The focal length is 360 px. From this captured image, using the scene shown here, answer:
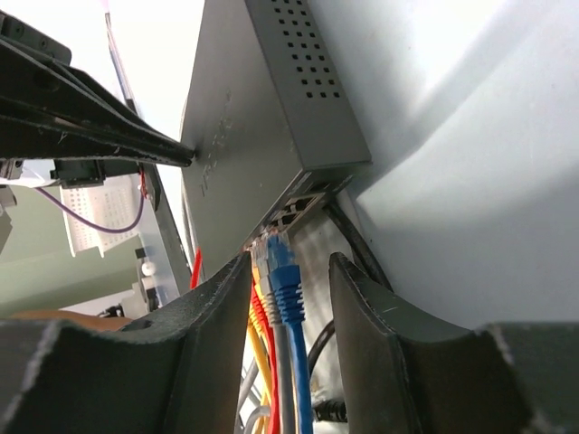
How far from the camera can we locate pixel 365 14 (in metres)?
0.12

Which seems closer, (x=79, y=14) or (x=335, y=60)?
(x=335, y=60)

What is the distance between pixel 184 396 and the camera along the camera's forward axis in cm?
6.1

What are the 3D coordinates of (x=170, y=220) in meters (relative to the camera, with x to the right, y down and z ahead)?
(-0.182, 0.001, 0.523)

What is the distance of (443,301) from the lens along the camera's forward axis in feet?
0.37

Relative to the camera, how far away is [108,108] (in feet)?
0.56

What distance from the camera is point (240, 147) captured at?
5.80 inches

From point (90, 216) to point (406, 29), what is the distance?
2.998 feet

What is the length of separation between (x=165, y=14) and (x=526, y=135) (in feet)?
1.12

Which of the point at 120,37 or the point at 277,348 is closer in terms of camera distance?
the point at 277,348

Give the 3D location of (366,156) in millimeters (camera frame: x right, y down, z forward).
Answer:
(24, -21, 117)

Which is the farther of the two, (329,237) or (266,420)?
(266,420)

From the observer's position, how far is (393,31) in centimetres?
10.8

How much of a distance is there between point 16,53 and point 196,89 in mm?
76

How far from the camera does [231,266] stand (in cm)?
12.4

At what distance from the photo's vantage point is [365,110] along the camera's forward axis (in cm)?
12.5

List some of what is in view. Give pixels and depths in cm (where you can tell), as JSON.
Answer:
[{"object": "blue plug", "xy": [282, 258], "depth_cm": 14.9}, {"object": "black cable", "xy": [363, 247]}]

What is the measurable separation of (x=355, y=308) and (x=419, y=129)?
0.188 feet
